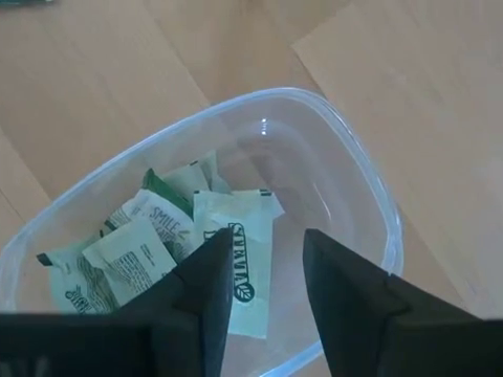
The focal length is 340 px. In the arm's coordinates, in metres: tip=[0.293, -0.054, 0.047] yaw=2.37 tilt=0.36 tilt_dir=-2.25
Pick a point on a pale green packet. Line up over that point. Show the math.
Pale green packet: at (157, 203)
Going straight down, the gripper lands at: (263, 232)
Gap right in the image ≈ -0.047 m
Gap up in the image ≈ 0.012 m
Image right, in the arm's axes = (cos(yaw), sin(yaw)) = (cos(2.37), sin(2.37)) = (-0.717, 0.697)
Image up, in the arm's axes = (-sin(yaw), cos(yaw)) = (-0.697, -0.717)
Move = gap right × image right + gap up × image up = -0.047 × (-0.717, 0.697) + 0.012 × (-0.697, -0.717) = (0.025, -0.041) m
Goal = tip + move = (0.293, -0.054) + (0.025, -0.041) = (0.318, -0.095) m
Length of the move = √(0.025² + (-0.041)²) = 0.048 m
Lined up before moving (within 0.02 m)? 0.048 ≥ 0.02, so no
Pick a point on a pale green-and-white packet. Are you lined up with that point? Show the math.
Pale green-and-white packet: at (246, 209)
Going straight down, the gripper lands at: (263, 232)
Gap right in the image ≈ -0.008 m
Gap up in the image ≈ 0.009 m
Image right, in the arm's axes = (cos(yaw), sin(yaw)) = (cos(2.37), sin(2.37)) = (-0.717, 0.697)
Image up, in the arm's axes = (-sin(yaw), cos(yaw)) = (-0.697, -0.717)
Move = gap right × image right + gap up × image up = -0.008 × (-0.717, 0.697) + 0.009 × (-0.697, -0.717) = (-0.001, -0.012) m
Goal = tip + move = (0.293, -0.054) + (-0.001, -0.012) = (0.292, -0.066) m
Length of the move = √((-0.001)² + (-0.012)²) = 0.012 m
Lined up (within 0.02 m)? 0.012 < 0.02, so yes
